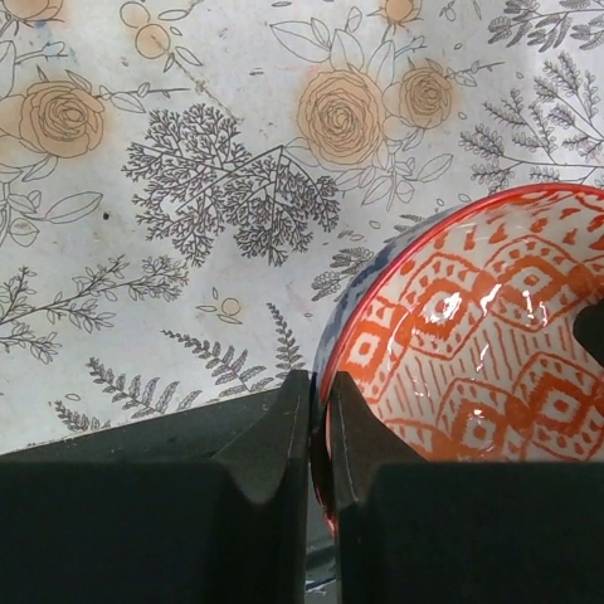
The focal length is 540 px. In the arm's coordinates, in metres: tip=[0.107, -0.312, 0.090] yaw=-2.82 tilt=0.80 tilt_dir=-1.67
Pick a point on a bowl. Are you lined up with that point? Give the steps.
Bowl: at (449, 339)
Where the gripper would land, going straight down: (249, 325)
Error right in the image: about 0.052 m
Error up in the image: about 0.003 m
Image right, in the arm's axes = (cos(yaw), sin(yaw)) = (cos(-2.82), sin(-2.82)) = (-0.949, -0.316)
Image up, in the arm's axes = (-sin(yaw), cos(yaw)) = (0.316, -0.949)
Move = error right * image right + error up * image up = 0.052 * (-0.949, -0.316) + 0.003 * (0.316, -0.949) = (-0.048, -0.019) m
Target = tip + move = (0.107, -0.312) + (-0.048, -0.019) = (0.059, -0.331) m
Distance to move = sqrt((-0.048)^2 + (-0.019)^2) = 0.052 m
Lined up (within 0.02 m)? 0.052 >= 0.02, so no
